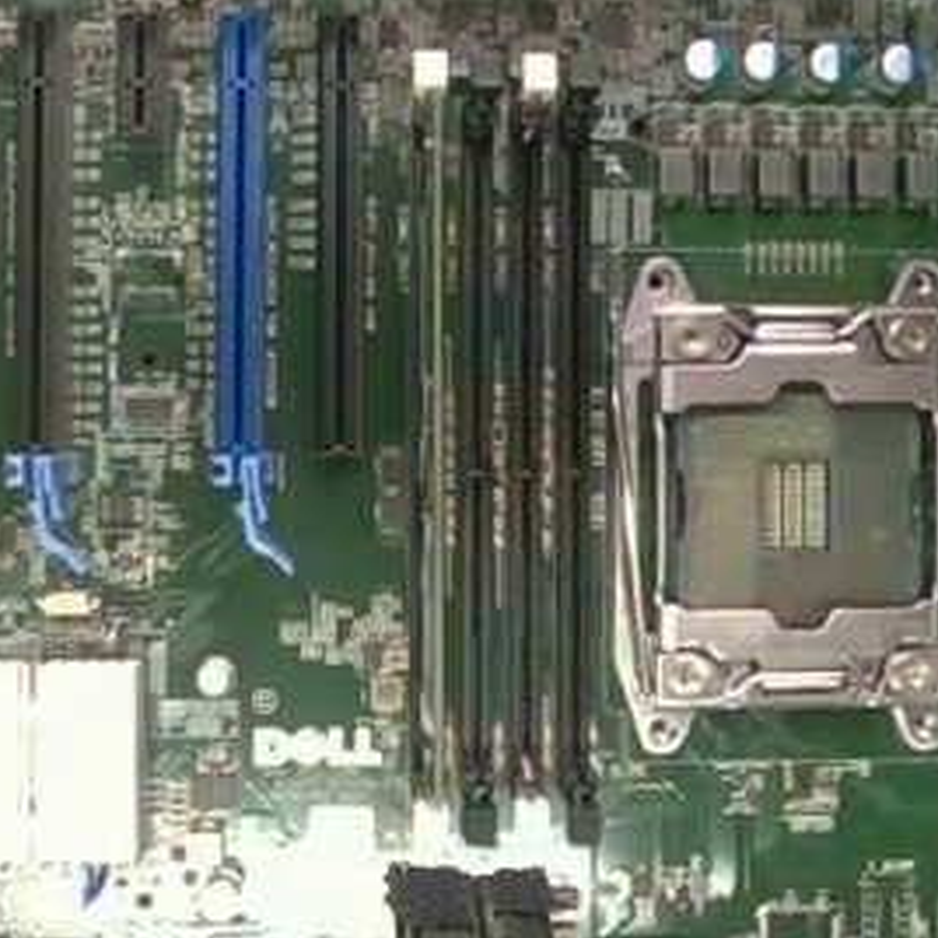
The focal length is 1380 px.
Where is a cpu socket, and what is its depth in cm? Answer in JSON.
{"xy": [803, 558], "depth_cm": 29.0}
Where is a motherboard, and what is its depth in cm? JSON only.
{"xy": [474, 341], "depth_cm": 29.0}
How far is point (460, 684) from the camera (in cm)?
28.7
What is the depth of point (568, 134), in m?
0.288
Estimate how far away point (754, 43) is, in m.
0.295
